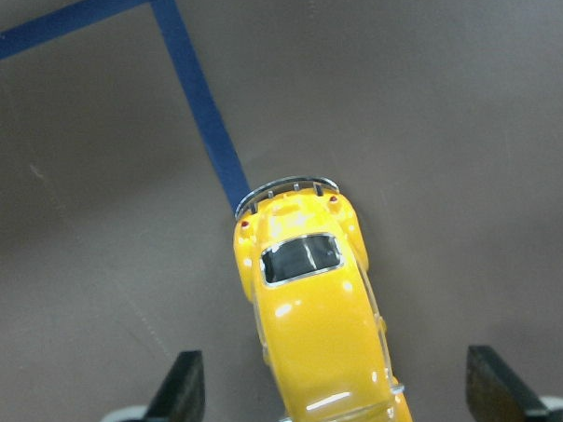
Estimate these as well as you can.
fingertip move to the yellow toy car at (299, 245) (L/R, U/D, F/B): Left by 1 cm, up by 5 cm, back by 1 cm
